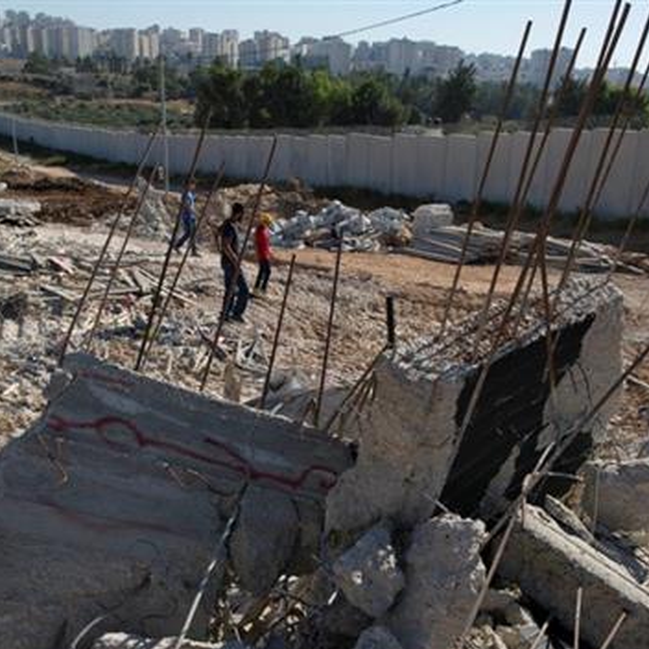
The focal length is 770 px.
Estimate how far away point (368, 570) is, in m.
2.95
